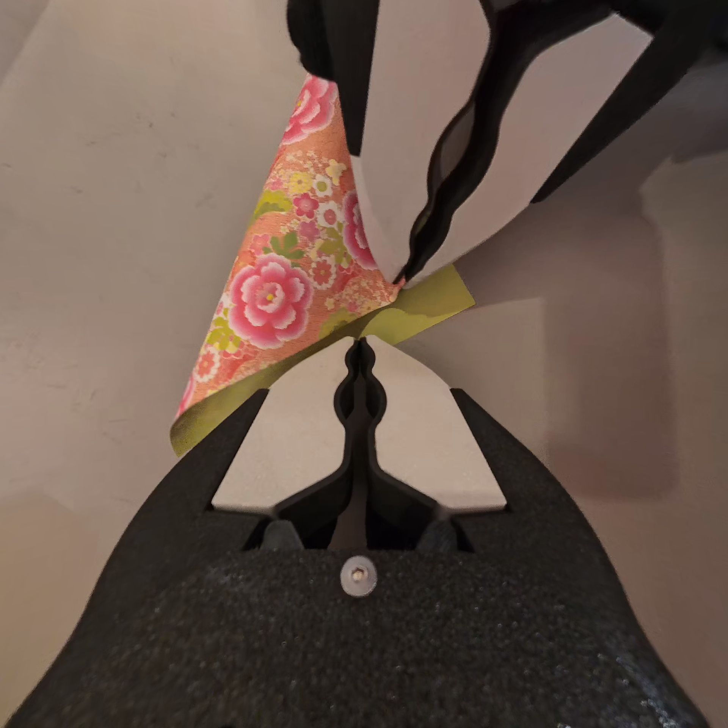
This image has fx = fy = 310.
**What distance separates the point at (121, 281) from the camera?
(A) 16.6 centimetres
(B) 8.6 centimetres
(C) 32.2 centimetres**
(A) 16.6 centimetres

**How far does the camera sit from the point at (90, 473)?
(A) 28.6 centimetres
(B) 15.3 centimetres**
(B) 15.3 centimetres

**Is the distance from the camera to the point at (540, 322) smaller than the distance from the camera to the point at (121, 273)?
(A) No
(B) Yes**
(B) Yes

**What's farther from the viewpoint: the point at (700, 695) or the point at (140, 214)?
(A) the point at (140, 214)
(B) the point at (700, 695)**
(A) the point at (140, 214)

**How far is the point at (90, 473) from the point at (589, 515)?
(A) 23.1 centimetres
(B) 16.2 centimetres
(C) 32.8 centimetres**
(A) 23.1 centimetres

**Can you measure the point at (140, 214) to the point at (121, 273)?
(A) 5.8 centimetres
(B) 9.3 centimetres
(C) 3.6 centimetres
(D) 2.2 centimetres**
(C) 3.6 centimetres

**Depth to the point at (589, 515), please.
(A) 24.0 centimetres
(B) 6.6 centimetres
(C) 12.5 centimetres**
(C) 12.5 centimetres

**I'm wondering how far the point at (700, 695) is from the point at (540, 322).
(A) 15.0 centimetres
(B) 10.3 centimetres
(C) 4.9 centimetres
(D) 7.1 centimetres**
(A) 15.0 centimetres

